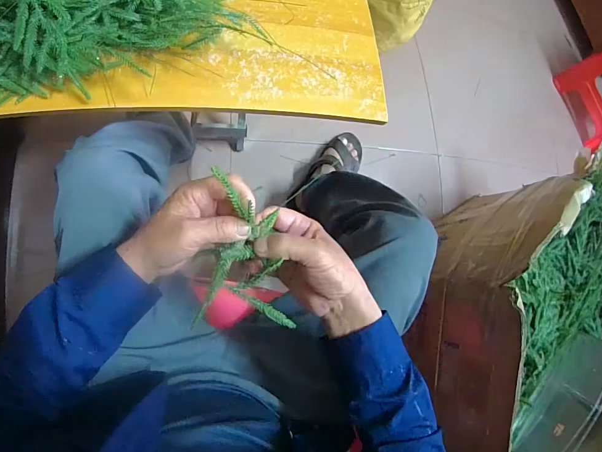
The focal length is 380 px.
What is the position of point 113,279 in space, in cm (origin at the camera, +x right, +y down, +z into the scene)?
(-18.0, 5.3, 33.5)

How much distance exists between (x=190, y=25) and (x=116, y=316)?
32.2 centimetres

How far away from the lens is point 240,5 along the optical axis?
1.499ft

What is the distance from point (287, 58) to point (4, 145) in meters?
0.830

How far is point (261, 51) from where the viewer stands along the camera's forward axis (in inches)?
17.72

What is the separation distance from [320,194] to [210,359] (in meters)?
0.411

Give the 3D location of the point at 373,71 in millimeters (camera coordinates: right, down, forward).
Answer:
(108, -202, 481)

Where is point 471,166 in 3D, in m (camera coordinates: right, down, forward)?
(0.582, -0.186, 1.167)

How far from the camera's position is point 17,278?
2.662 ft

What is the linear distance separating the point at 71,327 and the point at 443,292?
614mm

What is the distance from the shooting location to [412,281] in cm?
48.6

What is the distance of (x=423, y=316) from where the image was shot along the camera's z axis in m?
0.736

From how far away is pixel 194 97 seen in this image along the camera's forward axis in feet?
1.391

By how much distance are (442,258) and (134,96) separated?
2.042 ft

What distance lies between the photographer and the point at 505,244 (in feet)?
1.949

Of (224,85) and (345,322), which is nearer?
(345,322)

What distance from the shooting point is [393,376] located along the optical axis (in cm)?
36.5

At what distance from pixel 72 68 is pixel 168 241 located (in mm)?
251

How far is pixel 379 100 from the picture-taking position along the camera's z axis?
0.475 m
